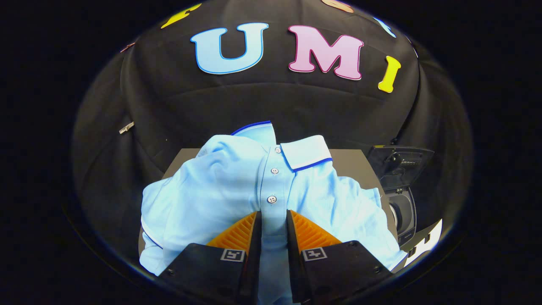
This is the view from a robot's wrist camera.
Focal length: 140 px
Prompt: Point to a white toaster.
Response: No white toaster in view, so I can't say.

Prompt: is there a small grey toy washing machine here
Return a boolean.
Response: False

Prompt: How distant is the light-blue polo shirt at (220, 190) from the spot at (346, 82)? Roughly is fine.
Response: 73cm.

